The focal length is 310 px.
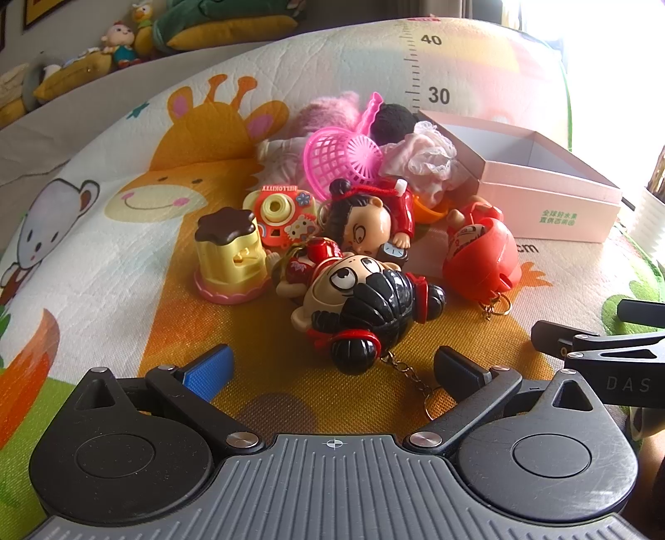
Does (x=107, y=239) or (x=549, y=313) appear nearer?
(x=549, y=313)

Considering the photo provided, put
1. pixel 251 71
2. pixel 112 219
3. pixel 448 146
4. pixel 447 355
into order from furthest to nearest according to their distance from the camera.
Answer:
1. pixel 251 71
2. pixel 112 219
3. pixel 448 146
4. pixel 447 355

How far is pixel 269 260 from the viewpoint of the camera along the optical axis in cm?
19.5

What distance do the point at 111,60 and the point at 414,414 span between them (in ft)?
4.41

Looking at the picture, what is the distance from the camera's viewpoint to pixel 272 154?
0.27 meters

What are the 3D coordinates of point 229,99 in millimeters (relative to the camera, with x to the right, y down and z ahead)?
(-137, -231, 346)

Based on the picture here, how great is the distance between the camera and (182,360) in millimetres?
150

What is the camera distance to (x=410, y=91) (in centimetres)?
35.4

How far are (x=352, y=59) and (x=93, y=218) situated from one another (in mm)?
379

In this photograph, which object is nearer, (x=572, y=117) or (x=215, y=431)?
(x=215, y=431)

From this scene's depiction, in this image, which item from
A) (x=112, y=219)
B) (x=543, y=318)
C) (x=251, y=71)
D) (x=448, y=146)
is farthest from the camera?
(x=251, y=71)

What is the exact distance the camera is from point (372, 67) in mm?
342

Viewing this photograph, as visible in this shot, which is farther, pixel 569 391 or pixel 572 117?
pixel 572 117

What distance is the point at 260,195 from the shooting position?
0.713ft

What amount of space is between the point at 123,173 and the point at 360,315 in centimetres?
43.8

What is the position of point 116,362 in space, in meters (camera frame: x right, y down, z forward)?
(-0.125, 0.051, 0.143)

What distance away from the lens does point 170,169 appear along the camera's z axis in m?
0.37

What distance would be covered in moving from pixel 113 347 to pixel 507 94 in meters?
0.54

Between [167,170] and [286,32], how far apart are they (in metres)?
0.74

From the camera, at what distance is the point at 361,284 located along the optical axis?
131 millimetres

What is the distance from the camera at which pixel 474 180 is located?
21.8 cm

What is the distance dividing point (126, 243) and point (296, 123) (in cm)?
20.3

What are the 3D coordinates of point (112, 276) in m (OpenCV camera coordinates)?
(-0.175, 0.002, 0.200)
